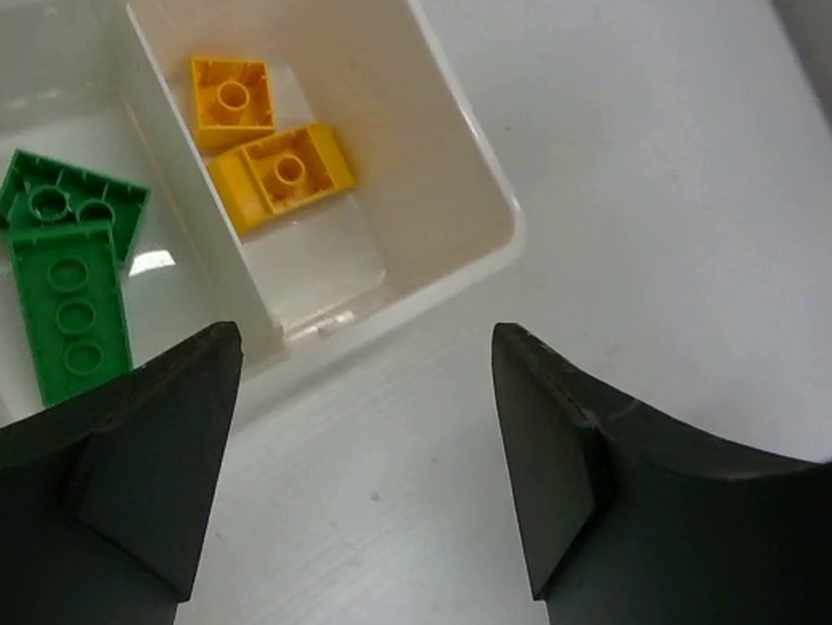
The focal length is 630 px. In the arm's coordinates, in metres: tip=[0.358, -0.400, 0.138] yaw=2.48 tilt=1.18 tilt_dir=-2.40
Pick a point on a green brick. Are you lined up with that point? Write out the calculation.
Green brick: pixel (65, 265)
Going straight down, the gripper lands at: (329, 354)
Error right in the image ~ -0.079 m
Error up in the image ~ 0.032 m
Image right, in the arm's axes = (cos(yaw), sin(yaw)) = (cos(2.48), sin(2.48)) = (-0.789, 0.614)
Image up, in the arm's axes = (-sin(yaw), cos(yaw)) = (-0.614, -0.789)
Move = error right * image right + error up * image up = -0.079 * (-0.789, 0.614) + 0.032 * (-0.614, -0.789) = (0.043, -0.074) m
Target = tip + move = (0.358, -0.400) + (0.043, -0.074) = (0.401, -0.474) m
Length of the move = sqrt(0.043**2 + (-0.074)**2) = 0.086 m
Lined up (within 0.02 m)? 0.086 >= 0.02, so no
